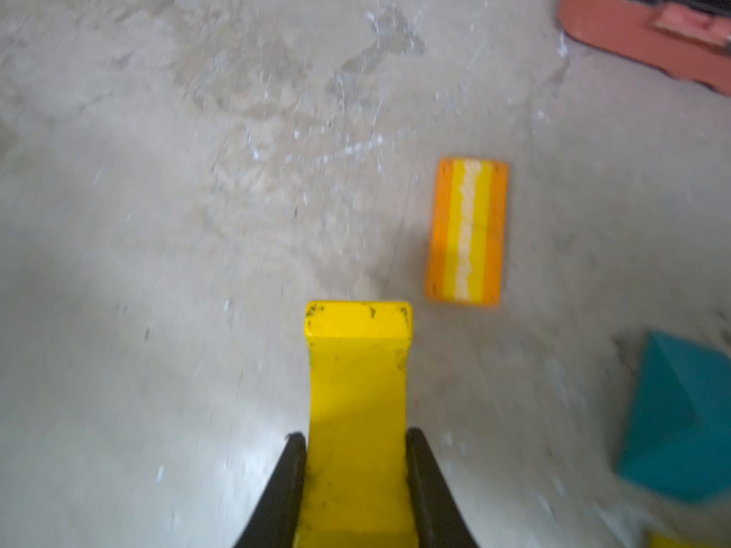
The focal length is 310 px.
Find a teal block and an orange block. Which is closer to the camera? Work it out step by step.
Teal block: at (697, 421), depth ~ 10.1 cm
Orange block: at (466, 232), depth ~ 12.8 cm
Compare the depths: 10.1 < 12.8
Closer to the camera: teal block
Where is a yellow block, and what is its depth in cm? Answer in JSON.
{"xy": [359, 384], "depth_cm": 8.1}
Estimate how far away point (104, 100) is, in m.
0.176
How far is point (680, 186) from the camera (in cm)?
13.7
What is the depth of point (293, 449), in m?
0.085
